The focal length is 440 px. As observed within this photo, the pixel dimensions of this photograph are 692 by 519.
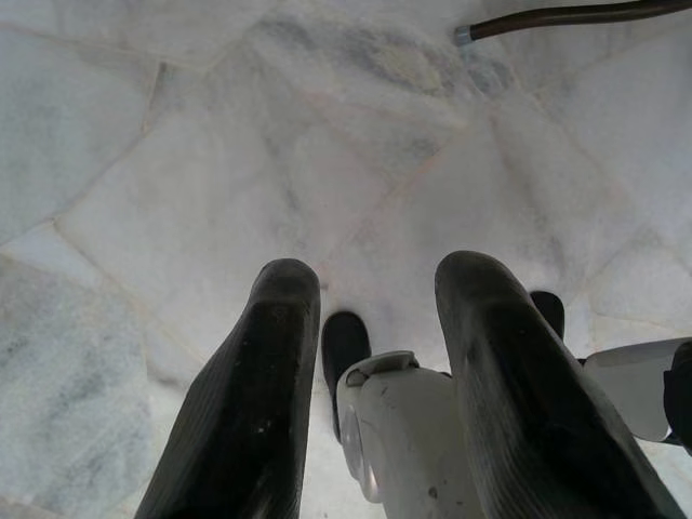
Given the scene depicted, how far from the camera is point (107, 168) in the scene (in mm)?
644

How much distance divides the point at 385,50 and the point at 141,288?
0.511m

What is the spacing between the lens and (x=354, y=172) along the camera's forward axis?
2.173 ft

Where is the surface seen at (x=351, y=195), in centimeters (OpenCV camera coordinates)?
(0.3, -9.4, 66.1)

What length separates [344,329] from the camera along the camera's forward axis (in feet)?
2.131

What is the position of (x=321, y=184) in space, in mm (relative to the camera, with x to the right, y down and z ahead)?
(-42, -110, 660)

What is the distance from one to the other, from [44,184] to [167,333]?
281mm

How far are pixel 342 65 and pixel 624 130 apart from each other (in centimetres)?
45.6

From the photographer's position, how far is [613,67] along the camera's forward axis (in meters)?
0.698

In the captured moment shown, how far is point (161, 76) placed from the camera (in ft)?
2.147

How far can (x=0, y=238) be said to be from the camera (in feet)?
2.073

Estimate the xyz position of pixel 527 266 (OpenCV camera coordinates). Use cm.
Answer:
(27.2, 1.3, 67.6)

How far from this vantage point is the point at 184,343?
64.4 cm

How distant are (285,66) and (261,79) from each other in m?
0.042

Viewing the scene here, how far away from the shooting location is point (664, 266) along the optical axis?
27.22 inches

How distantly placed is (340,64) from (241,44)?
15.1cm

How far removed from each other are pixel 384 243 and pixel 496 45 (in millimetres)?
358

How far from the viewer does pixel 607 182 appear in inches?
27.12
